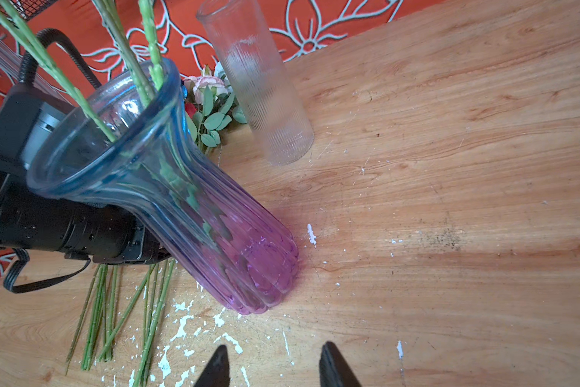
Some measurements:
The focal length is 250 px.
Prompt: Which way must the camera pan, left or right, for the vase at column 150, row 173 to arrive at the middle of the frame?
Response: Left.

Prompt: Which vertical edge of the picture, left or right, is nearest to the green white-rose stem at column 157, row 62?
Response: Left.

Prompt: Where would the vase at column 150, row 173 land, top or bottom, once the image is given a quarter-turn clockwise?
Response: Top.

